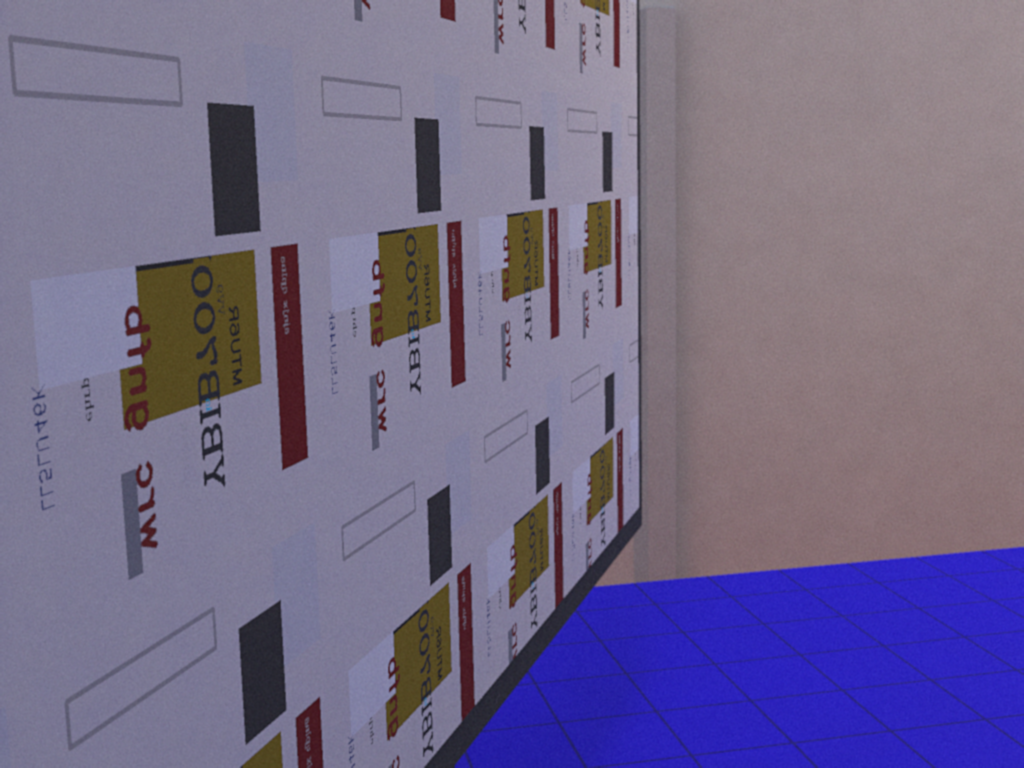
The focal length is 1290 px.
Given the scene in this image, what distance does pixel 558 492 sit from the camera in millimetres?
457

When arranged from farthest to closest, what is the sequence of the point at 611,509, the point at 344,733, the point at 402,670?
the point at 611,509 > the point at 402,670 > the point at 344,733

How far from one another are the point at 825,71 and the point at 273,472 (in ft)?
8.04

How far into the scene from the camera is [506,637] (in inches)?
15.90

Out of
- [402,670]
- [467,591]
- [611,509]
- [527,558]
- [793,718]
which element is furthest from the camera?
[793,718]

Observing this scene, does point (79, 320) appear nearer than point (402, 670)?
Yes

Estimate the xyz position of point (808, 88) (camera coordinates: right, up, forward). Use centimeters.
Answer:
(58.7, 58.5, 254.7)

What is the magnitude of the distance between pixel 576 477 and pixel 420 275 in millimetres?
173

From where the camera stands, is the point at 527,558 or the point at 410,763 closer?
the point at 410,763

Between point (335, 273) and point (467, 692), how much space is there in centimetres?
14.7

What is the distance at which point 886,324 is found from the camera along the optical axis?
2550 mm

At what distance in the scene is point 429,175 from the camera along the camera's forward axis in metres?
0.33

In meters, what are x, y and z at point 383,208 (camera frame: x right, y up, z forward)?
(-0.030, 0.041, 0.302)

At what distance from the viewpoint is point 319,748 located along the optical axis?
279 millimetres

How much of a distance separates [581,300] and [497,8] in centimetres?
13.3

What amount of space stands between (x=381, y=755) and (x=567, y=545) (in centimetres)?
17.1

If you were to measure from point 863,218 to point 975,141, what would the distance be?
0.25m

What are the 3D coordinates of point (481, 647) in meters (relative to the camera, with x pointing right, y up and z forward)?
(-0.009, -0.078, 0.381)

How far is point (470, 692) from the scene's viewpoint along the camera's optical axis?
373 millimetres

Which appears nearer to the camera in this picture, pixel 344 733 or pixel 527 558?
pixel 344 733

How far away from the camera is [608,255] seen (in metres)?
0.52

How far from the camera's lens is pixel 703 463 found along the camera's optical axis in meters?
2.78

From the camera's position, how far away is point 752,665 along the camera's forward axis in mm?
667
